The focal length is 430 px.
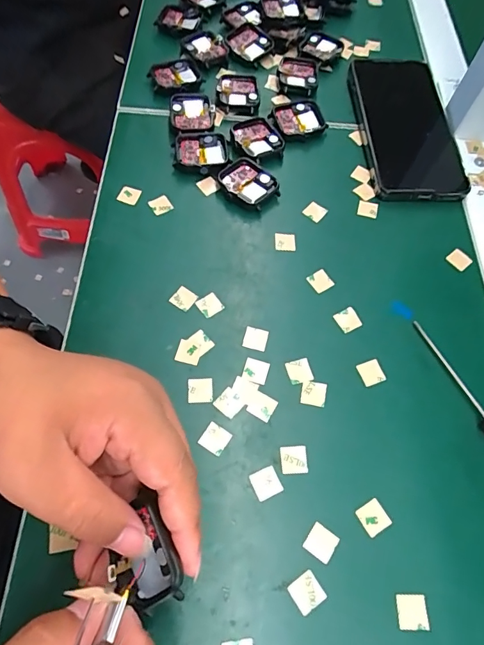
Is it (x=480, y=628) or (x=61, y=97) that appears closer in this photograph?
(x=480, y=628)

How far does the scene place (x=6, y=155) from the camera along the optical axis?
0.875m

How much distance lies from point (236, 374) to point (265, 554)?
0.105m

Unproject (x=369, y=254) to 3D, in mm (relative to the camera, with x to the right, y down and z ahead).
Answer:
(98, -52, 331)

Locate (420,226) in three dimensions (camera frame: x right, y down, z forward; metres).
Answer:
(0.144, -0.078, 0.347)

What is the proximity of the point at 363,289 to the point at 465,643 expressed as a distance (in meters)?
0.211

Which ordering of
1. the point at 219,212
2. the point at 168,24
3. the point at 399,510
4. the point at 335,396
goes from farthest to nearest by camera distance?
the point at 168,24 > the point at 219,212 > the point at 335,396 > the point at 399,510

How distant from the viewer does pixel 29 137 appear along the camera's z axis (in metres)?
0.852

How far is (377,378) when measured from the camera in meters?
0.286

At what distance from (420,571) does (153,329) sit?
8.37 inches

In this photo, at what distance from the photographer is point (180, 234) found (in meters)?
0.329

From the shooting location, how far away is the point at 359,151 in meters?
0.380

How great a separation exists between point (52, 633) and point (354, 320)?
0.777 ft

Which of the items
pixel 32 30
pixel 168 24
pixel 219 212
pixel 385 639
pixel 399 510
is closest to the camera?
pixel 385 639

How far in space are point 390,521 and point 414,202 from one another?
0.248m

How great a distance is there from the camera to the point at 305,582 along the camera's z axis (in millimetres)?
231

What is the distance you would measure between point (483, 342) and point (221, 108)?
29.0 cm

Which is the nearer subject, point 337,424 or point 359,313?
point 337,424

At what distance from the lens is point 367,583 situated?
0.765 feet

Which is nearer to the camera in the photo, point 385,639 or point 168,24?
point 385,639

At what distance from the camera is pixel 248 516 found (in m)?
0.243

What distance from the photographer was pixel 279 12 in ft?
1.440

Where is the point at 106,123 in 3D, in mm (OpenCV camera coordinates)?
(-214, -314, 669)
